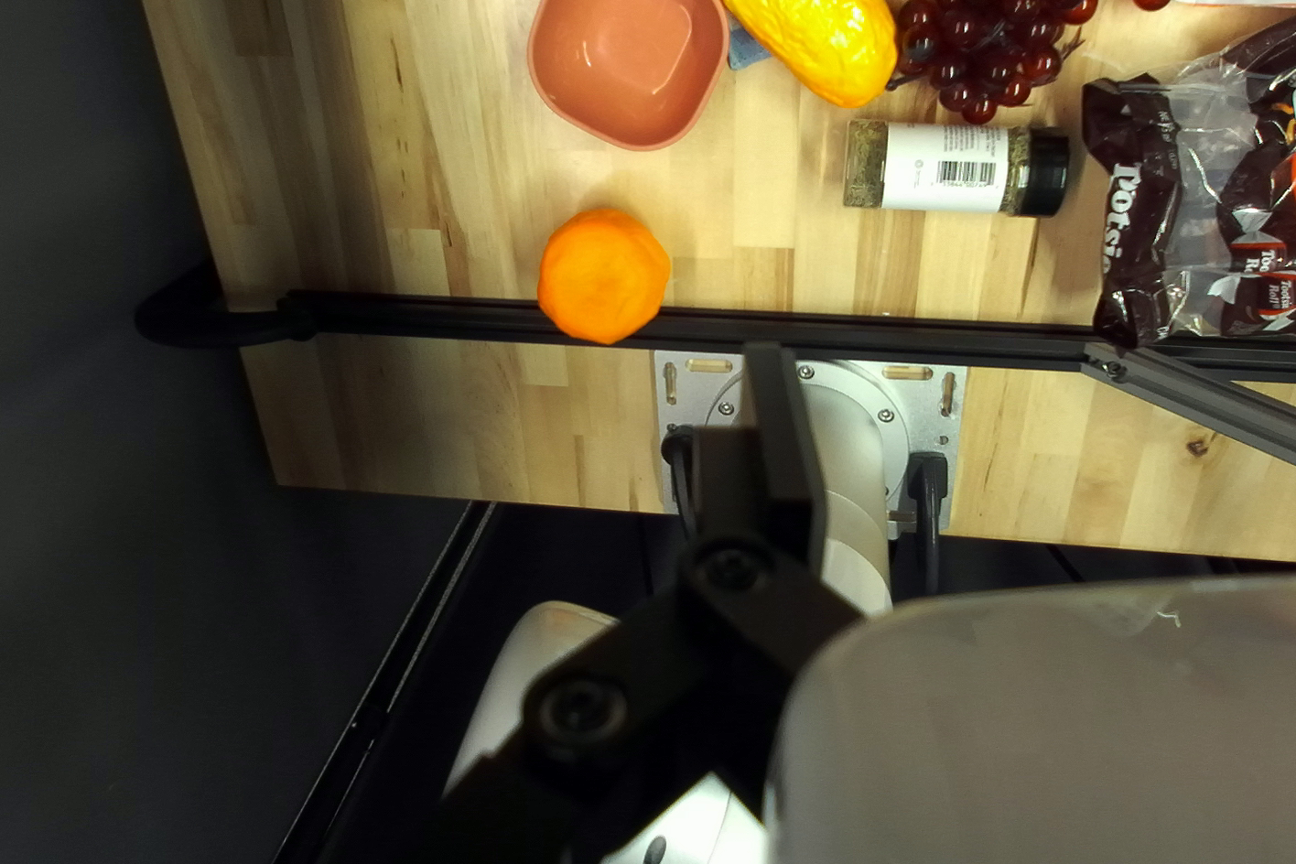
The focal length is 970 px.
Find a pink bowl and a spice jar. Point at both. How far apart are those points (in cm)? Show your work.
Pink bowl: at (630, 37), depth ≈ 49.7 cm
Spice jar: at (923, 167), depth ≈ 47.3 cm
Difference in the image plane ≈ 16.1 cm
Depth difference = 49.7 - 47.3 = 2.4 cm
Total distance = sqrt(difference in the image plane^2 + depth difference^2) = sqrt(16.1^2 + 2.4^2) = 16.3 cm
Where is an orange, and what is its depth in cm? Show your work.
Position in the image: (606, 260)
Opposite edges: (554, 321), (649, 231)
Apparent size = sqrt((649 - 554)^2 + (321 - 231)^2) = 131 px
Actual size ≈ 7.1 cm
Depth = focal length * actual size / apparent size = 970 * 7.1 / 131 = 52.6 cm
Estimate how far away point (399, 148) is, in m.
0.564
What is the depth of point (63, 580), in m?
0.551
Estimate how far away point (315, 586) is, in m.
0.811
